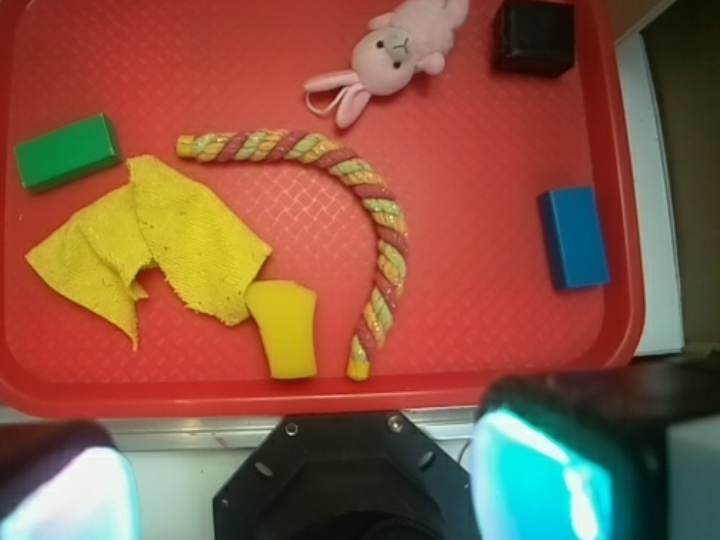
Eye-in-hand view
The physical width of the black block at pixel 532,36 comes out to 2.0 inches.
